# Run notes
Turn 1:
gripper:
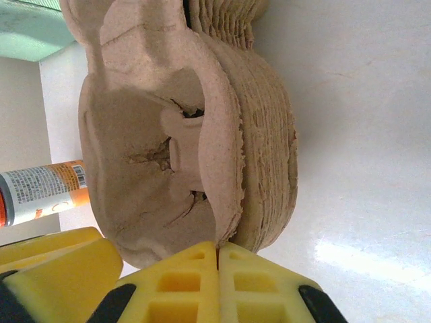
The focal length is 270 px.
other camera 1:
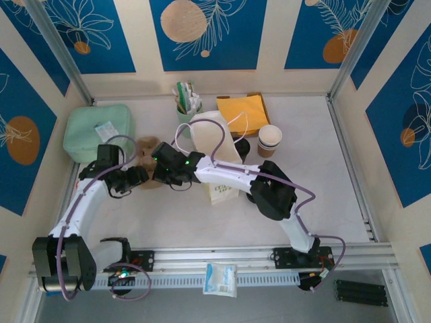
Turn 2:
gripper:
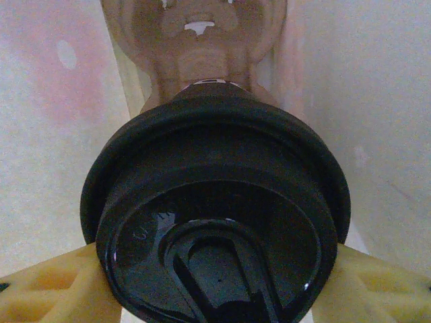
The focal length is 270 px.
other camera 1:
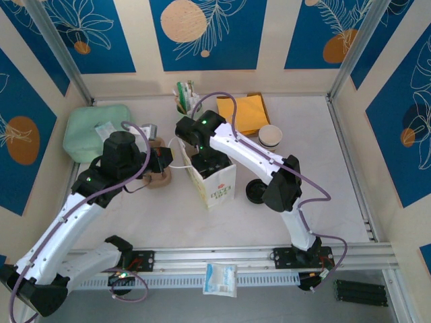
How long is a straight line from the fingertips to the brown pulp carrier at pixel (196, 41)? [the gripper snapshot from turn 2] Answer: 14.3 centimeters.
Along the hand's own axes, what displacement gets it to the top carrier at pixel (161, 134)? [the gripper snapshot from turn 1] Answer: 3.4 centimeters to the left, then 1.5 centimeters up, then 8.3 centimeters forward.
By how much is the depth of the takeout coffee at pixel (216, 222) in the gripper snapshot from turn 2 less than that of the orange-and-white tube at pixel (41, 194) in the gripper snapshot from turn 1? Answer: 18.9 centimeters.
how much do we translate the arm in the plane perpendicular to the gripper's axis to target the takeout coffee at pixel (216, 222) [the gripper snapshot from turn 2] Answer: 0.1 centimeters to the left, then 2.5 centimeters up.
